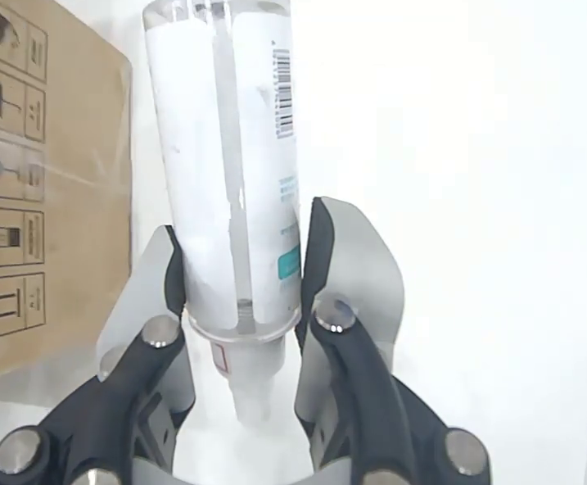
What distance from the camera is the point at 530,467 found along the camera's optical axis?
11.64 inches

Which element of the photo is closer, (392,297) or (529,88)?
(392,297)

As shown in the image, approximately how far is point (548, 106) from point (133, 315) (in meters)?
0.311

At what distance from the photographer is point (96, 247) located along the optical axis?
29.1 centimetres

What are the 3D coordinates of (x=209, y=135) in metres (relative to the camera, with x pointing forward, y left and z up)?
(0.091, 0.020, 0.024)

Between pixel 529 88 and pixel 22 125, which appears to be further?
pixel 529 88

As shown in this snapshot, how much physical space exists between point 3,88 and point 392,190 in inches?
10.27

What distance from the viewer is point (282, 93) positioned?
92 mm

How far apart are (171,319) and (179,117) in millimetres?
46

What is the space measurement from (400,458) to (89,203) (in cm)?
28.0

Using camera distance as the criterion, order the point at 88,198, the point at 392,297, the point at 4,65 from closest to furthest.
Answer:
the point at 392,297 < the point at 4,65 < the point at 88,198

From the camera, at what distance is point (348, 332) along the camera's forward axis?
87 mm

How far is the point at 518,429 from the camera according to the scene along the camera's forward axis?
0.970 ft

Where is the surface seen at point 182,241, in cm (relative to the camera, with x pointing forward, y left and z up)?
(10.8, 3.1, -0.1)

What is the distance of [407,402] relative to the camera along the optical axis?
8.3cm

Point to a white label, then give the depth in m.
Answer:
(227,149), 0.092 m

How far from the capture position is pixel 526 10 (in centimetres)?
28.1

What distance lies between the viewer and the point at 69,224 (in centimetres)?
26.1
